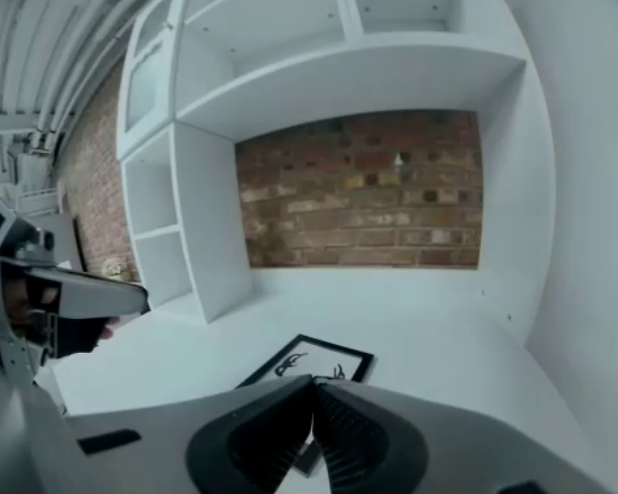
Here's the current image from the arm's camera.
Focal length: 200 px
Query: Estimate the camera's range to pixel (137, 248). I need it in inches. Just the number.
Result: 20.2
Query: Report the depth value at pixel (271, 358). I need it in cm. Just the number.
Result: 30.3
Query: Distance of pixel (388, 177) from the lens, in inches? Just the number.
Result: 21.9
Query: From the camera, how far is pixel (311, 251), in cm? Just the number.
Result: 66.8
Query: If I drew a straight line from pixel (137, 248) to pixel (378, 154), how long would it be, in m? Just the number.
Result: 0.786
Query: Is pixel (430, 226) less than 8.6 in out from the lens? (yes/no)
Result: no
